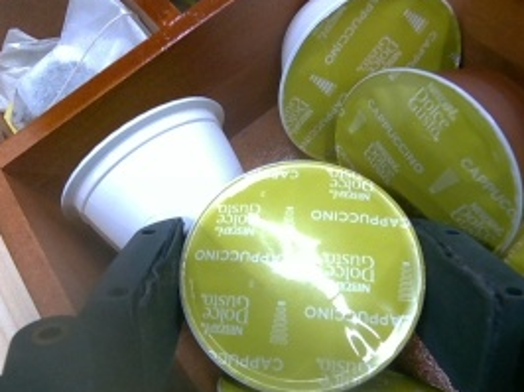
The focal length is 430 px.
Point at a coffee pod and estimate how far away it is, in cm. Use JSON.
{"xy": [148, 180], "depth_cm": 10.5}
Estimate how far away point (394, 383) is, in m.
0.079
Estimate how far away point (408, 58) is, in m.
0.117
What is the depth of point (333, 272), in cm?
7.8
